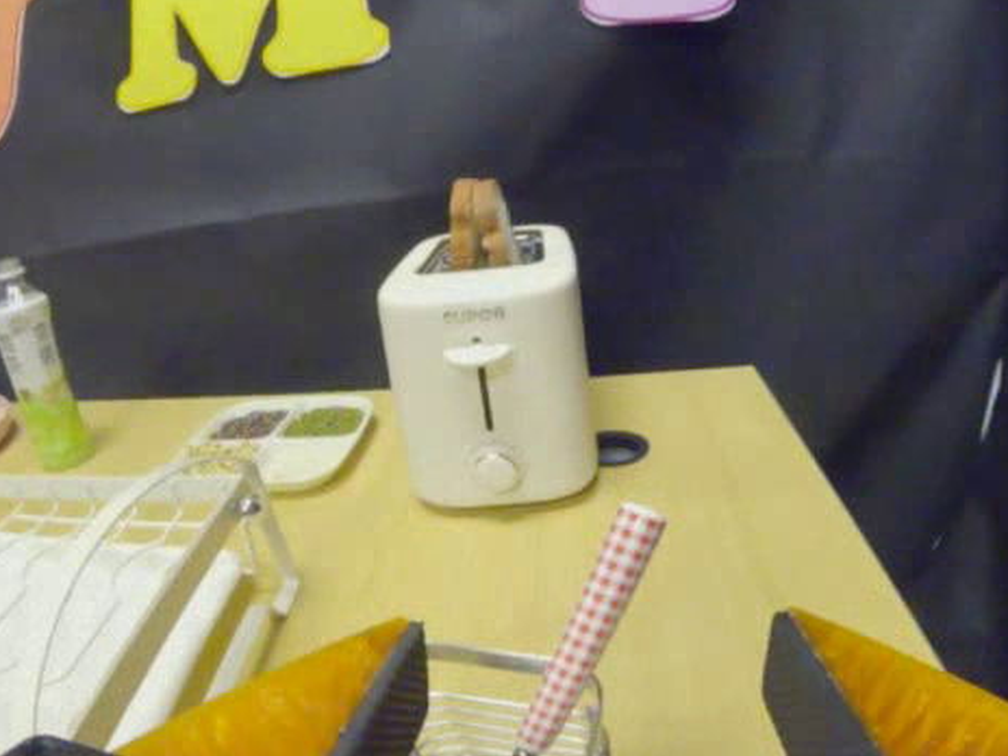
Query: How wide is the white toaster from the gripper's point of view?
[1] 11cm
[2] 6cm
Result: 1
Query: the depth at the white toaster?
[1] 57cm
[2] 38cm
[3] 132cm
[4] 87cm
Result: 2
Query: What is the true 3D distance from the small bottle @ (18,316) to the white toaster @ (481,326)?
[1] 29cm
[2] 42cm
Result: 2
